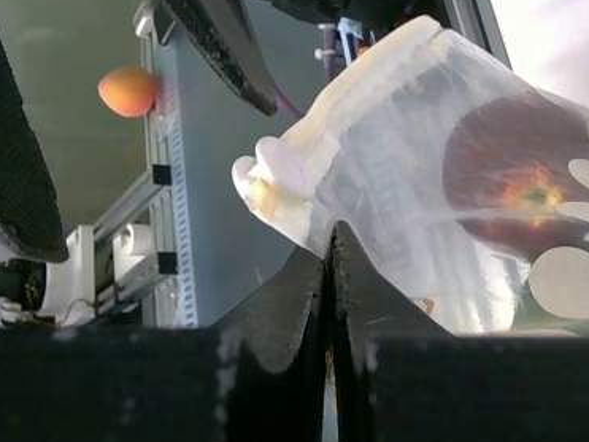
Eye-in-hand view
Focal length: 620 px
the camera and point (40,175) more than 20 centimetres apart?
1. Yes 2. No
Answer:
2
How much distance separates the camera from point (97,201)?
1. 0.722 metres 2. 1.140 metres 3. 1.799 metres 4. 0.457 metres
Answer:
3
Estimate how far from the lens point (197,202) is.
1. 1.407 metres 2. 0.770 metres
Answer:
2
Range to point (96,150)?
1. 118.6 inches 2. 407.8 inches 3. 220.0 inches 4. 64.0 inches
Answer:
4
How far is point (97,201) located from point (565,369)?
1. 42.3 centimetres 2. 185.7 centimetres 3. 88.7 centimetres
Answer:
2
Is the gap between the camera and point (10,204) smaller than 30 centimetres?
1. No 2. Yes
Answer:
2
